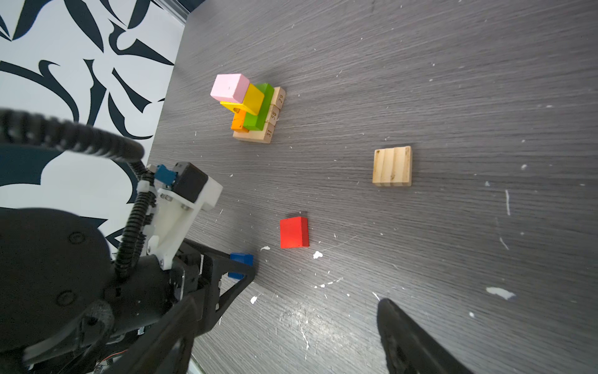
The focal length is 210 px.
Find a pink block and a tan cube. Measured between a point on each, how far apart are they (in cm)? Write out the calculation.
Pink block: at (231, 84), depth ≈ 25.5 cm
Tan cube: at (393, 160), depth ≈ 17.7 cm
Offset across the image ≈ 18.5 cm
Depth offset = 25.5 − 17.7 = 7.8 cm
Total distance = √(offset across the image² + depth offset²) = √(18.5² + 7.8²) = 20.1 cm
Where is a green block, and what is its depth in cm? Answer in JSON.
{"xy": [254, 122], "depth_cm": 28.5}
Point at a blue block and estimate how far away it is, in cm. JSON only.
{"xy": [248, 261], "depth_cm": 27.2}
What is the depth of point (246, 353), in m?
0.255
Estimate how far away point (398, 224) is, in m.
0.179
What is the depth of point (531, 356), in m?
0.122
